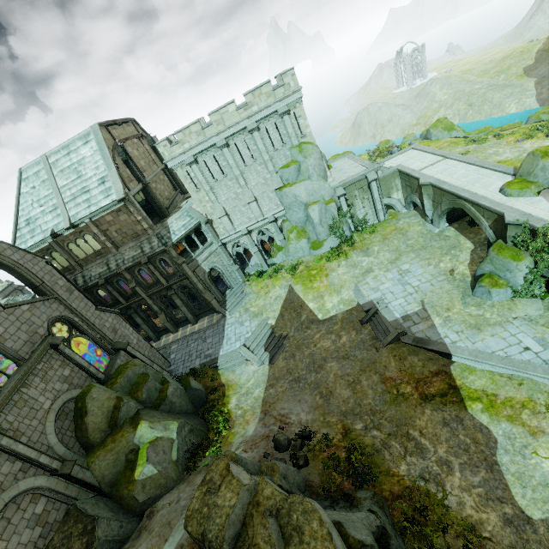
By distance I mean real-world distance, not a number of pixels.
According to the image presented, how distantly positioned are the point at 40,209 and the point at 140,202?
17.4 metres

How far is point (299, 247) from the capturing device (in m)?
29.8

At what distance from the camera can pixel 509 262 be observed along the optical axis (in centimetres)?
1688

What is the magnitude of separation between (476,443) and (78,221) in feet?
109

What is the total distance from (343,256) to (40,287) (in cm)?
2462

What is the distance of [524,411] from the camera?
46.4ft

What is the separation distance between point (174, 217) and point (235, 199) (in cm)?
644

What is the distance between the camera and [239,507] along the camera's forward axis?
10000 millimetres

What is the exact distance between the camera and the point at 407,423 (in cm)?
1628

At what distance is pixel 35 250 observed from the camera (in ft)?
86.7

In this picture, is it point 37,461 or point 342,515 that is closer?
point 342,515

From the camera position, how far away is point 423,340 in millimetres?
18266

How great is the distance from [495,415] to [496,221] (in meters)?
12.0

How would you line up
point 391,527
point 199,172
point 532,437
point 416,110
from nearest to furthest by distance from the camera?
point 391,527, point 532,437, point 199,172, point 416,110

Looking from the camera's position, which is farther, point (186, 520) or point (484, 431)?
point (484, 431)

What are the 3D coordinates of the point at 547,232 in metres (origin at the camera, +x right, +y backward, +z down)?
(14.42, -14.49, -2.24)

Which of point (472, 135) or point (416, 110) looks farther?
point (416, 110)

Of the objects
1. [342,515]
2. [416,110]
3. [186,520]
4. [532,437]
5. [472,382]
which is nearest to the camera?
[186,520]

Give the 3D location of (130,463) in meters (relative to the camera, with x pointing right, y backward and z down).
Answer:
(-7.97, -15.23, 10.49)

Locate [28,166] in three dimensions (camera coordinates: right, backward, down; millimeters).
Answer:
(-23306, -26031, -10209)

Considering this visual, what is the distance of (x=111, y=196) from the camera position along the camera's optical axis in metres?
24.6

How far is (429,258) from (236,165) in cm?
1965

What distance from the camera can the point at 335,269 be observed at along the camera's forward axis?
26734 mm
